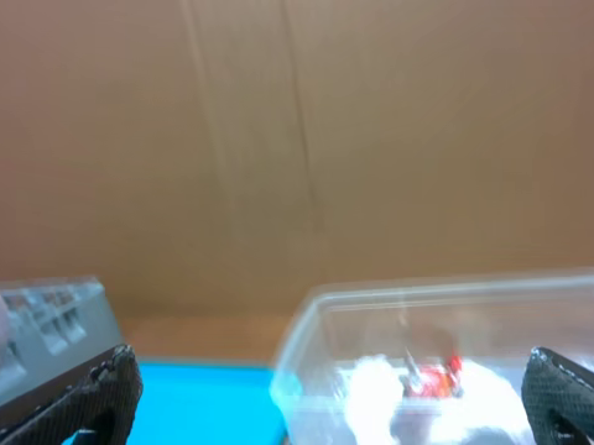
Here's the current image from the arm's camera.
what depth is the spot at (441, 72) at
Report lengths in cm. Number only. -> 52.5
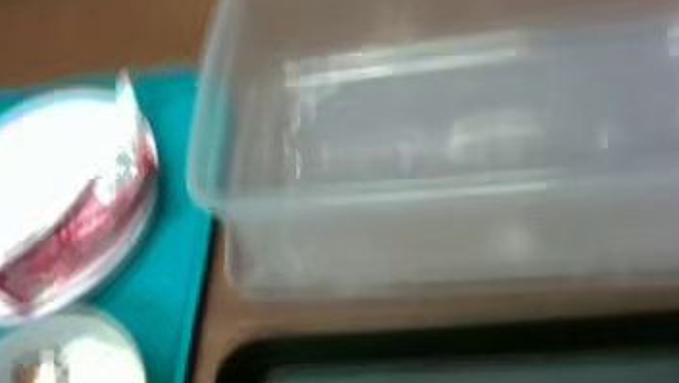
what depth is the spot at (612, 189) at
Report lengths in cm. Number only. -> 26.4
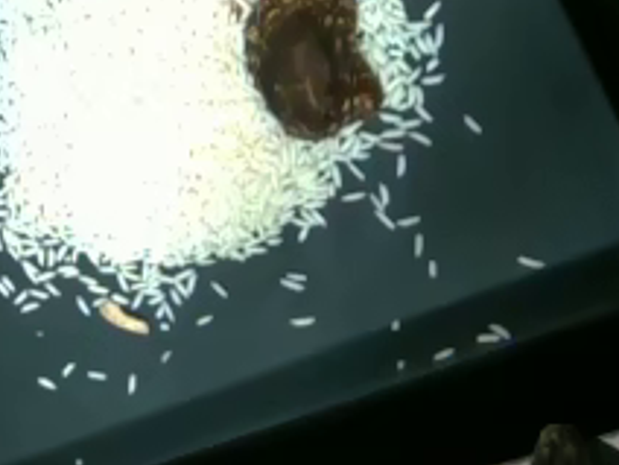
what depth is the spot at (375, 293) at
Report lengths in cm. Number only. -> 29.4
